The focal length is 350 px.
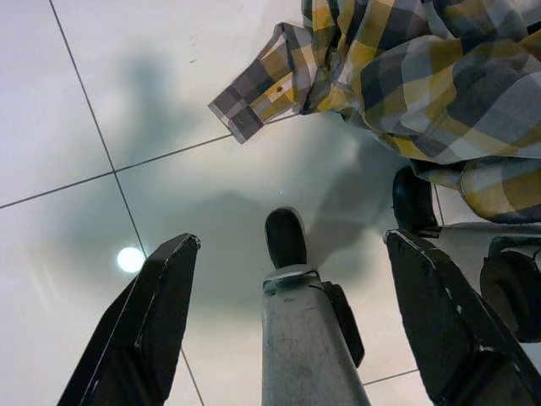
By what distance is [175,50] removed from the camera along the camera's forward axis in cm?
59.7

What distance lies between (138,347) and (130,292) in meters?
0.017

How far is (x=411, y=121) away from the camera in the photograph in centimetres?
37.2

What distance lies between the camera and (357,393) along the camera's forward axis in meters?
0.177

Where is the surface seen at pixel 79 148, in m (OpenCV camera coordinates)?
(-0.356, -0.096, 0.628)

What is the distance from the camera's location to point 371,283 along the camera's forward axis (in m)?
0.665

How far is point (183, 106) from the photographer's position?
612 mm

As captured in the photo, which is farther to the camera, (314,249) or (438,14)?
(314,249)

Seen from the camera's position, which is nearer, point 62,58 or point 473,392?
point 473,392

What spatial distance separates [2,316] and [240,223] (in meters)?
0.504

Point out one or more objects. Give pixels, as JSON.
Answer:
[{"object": "plaid shirt", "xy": [423, 77]}]

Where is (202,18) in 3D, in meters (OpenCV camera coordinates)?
(-0.120, -0.315, 0.588)

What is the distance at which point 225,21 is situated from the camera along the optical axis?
1.929 ft

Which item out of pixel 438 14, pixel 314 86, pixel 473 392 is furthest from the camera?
pixel 314 86

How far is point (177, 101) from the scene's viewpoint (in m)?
0.611

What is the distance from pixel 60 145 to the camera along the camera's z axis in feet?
2.048

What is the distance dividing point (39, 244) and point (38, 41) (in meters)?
0.368

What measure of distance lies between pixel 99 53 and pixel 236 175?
317 mm
